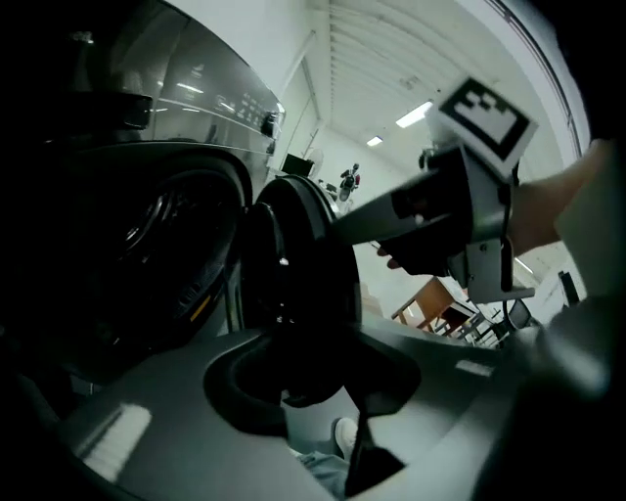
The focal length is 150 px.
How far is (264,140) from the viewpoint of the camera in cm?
28.9

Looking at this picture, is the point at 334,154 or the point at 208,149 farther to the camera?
the point at 334,154

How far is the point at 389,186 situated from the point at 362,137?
7.233 ft

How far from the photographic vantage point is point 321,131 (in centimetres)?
433.0

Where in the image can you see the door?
(303,263)

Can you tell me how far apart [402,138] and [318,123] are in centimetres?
262.1

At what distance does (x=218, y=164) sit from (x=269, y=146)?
0.658 ft

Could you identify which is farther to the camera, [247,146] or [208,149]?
[247,146]

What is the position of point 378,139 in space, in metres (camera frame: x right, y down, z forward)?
(1.744, -2.933, 3.168)

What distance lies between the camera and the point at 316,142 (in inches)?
178.20

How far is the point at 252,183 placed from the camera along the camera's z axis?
0.35 metres

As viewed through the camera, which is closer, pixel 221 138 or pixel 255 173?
pixel 221 138

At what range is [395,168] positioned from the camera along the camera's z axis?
4.92m

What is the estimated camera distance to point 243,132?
20.2 centimetres

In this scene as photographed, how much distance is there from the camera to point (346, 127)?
157.63 inches

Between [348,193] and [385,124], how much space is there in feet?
6.72

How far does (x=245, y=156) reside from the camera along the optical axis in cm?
25.2

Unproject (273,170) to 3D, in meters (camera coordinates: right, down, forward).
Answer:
(-0.465, -0.962, 1.626)
